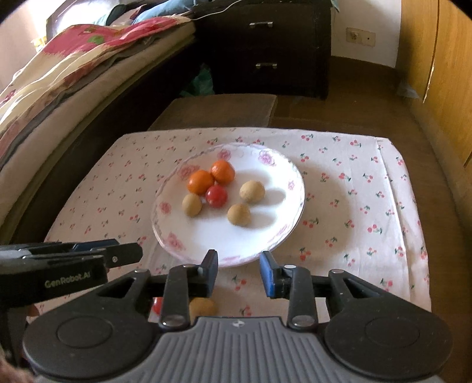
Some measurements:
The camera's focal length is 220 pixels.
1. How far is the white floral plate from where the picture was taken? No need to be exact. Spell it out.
Two hundred fifty-seven millimetres
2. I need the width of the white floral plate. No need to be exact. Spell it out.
One hundred eighty-four millimetres
